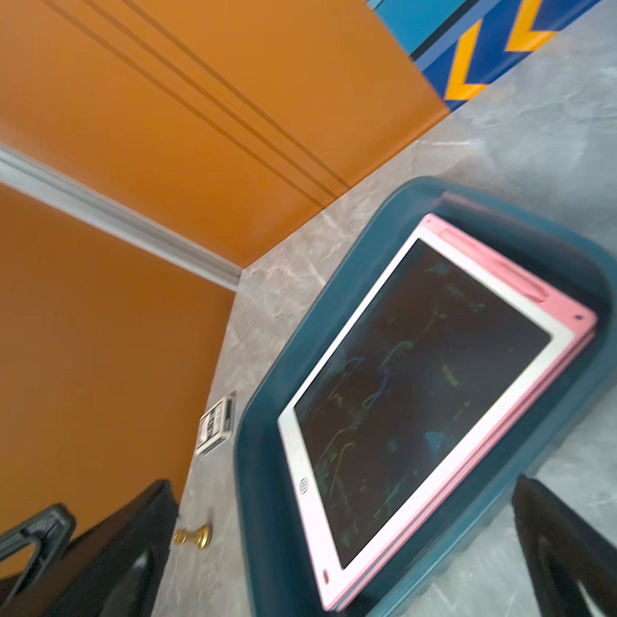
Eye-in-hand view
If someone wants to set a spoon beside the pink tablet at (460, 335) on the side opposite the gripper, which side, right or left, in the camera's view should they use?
Right

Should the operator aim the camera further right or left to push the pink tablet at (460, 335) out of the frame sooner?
Left

